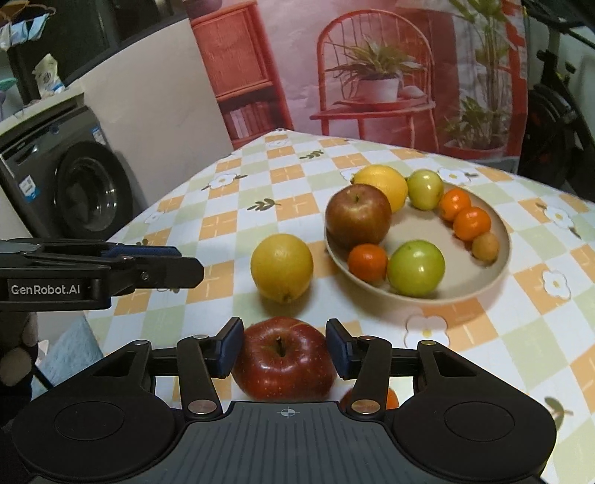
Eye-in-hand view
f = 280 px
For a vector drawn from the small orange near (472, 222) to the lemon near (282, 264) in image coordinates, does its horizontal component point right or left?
Left
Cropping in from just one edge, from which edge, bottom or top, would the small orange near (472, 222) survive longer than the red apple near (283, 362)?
Bottom
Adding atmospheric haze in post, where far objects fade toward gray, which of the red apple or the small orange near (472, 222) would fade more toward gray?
The small orange
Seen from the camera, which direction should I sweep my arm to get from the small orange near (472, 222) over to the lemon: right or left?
Left
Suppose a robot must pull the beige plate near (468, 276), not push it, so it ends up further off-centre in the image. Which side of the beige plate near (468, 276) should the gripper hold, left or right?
Right
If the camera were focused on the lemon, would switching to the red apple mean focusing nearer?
Yes
